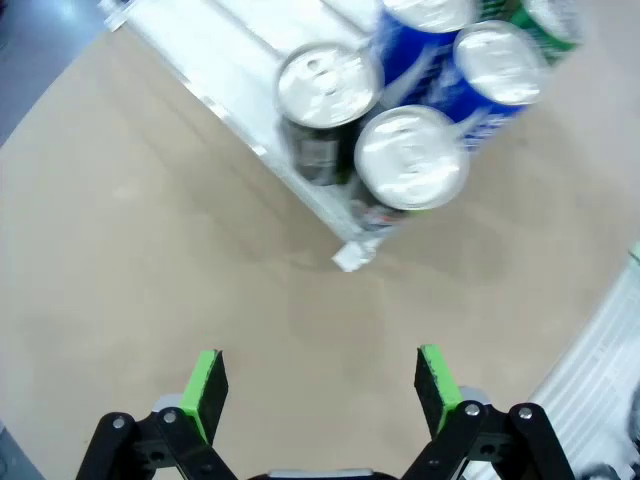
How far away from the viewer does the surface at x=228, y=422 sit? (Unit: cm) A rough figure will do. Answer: Roughly 28 cm
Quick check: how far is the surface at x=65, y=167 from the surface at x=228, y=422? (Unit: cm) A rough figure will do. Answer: Roughly 29 cm
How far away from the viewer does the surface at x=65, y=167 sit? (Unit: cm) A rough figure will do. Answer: Roughly 29 cm
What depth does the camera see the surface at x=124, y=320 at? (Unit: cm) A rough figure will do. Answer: Roughly 28 cm
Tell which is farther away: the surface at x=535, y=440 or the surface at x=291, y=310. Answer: The surface at x=291, y=310
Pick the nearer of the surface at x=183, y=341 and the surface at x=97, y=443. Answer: The surface at x=97, y=443
